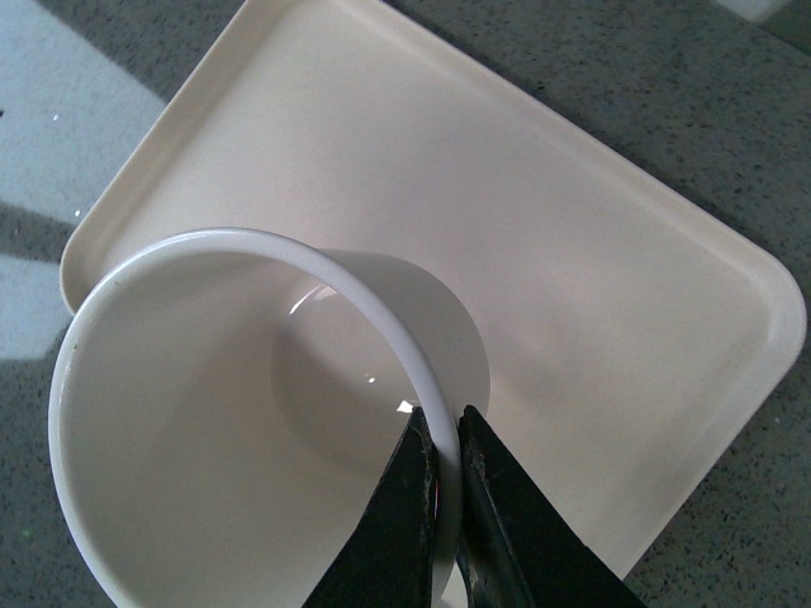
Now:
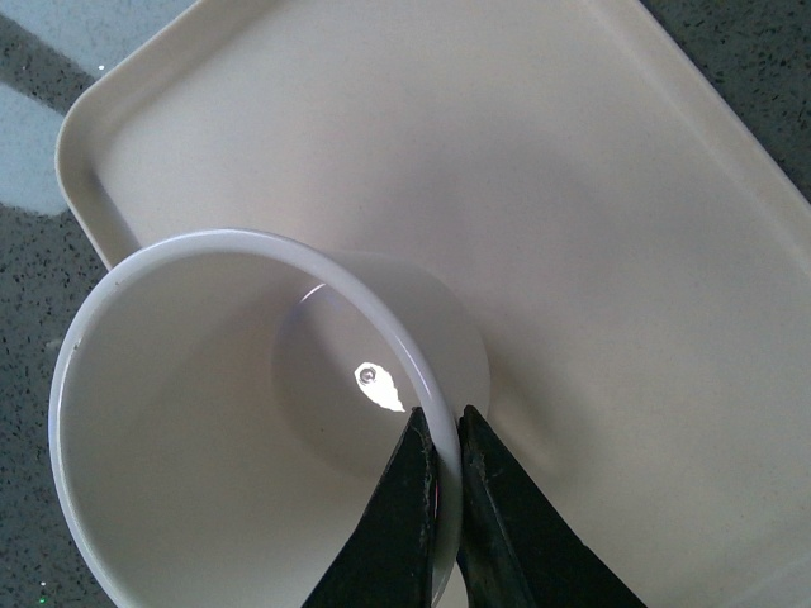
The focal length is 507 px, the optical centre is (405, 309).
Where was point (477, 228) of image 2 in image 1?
[400, 248]
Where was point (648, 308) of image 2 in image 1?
[545, 269]
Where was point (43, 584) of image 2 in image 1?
out of view
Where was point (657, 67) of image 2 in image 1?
[495, 91]
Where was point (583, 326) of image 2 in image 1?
[501, 297]
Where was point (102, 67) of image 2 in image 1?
[77, 212]
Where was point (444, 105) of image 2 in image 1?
[347, 165]
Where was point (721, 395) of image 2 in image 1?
[620, 317]
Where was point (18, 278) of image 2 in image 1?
hidden
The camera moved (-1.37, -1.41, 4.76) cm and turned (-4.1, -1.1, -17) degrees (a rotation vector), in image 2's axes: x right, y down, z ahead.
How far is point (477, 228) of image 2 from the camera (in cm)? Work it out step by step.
In image 1: (400, 248)
Lens distortion: small
Without the rotation = (400, 248) rotated by (4.1, 1.1, 17) degrees = (433, 214)
Disparity in x = 433 − 477 = -44 px
Pixels from centre = 433 − 405 = 28 px
Depth = (focal length × move right − pixels from centre × move ahead) / disparity = (507 × (-1.37) − 28 × 4.76) / (-44) = (-694.59 − 133.28) / (-44) = -827.87 / (-44) = 18.8 cm
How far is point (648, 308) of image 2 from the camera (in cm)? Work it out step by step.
In image 1: (545, 269)
Lens distortion: small
Without the rotation = (545, 269) rotated by (4.1, 1.1, 17) degrees = (567, 277)
Disparity in x = 567 − 648 = -81 px
Pixels from centre = 567 − 405 = 162 px
Depth = (focal length × move right − pixels from centre × move ahead) / disparity = (507 × (-1.37) − 162 × 4.76) / (-81) = (-694.59 − 771.12) / (-81) = -1465.71 / (-81) = 18.1 cm
